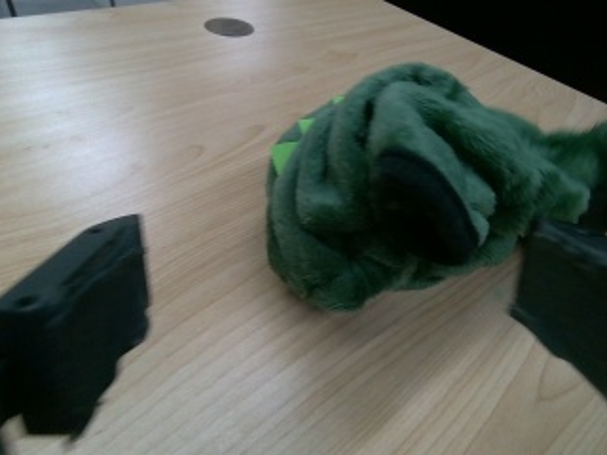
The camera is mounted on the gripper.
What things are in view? A fuzzy green plush-like item, a wood-grain table with a round greyish disc in it, and two dark gripper jaws.
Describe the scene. A fuzzy dark green item, bunched up and with bright green triangular spikes, lies on a light wood-grain table. Dark gripper jaws show at the left and right edges. A round, greyish disc is set in the table further back.
Can you estimate how far the plush toy at (399,179) is from the spot at pixel (118,25)? A rough figure will do. Looks like 0.36 m.
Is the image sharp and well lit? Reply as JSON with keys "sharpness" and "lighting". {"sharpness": "slightly soft, with blurry gripper jaws", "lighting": "adequate, with a soft sheen on the surface"}
